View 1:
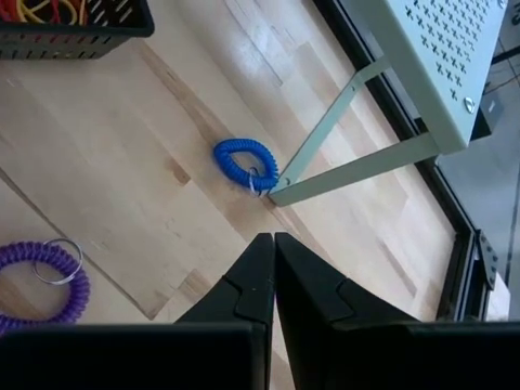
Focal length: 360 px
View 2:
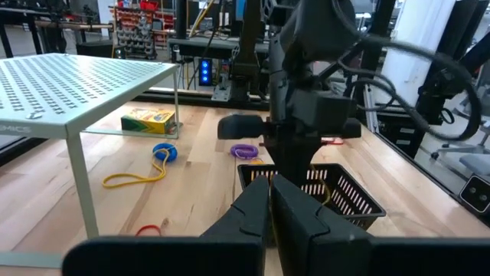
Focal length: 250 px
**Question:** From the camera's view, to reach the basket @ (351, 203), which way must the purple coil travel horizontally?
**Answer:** right

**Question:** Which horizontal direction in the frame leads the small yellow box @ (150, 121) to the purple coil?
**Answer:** right

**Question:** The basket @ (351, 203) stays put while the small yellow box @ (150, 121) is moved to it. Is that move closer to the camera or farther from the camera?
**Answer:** closer

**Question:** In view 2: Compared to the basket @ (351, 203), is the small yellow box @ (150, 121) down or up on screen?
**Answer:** up

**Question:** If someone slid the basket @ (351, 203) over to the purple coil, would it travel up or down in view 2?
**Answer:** up

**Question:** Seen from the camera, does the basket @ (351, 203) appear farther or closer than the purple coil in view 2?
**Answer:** closer

